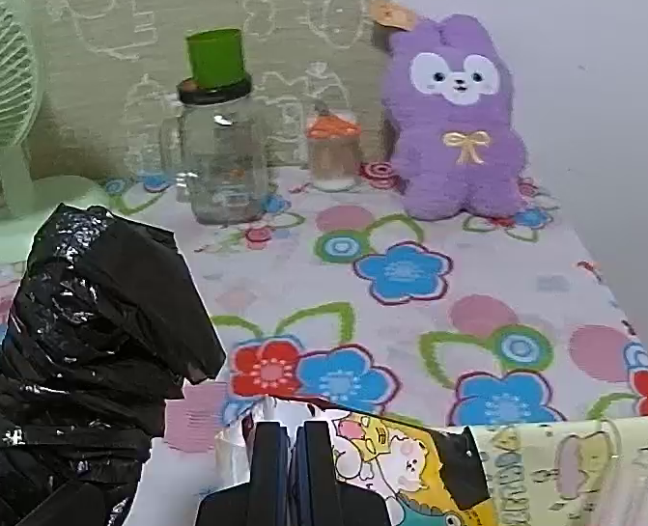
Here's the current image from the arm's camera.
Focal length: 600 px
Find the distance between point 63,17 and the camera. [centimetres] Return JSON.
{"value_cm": 59.8}
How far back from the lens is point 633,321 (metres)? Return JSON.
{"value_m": 0.843}
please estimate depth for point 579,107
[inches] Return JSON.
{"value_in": 26.2}
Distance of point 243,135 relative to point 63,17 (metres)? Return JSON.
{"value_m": 0.282}
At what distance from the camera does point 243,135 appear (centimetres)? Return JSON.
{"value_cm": 54.8}
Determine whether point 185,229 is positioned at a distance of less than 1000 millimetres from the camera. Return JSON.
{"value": true}
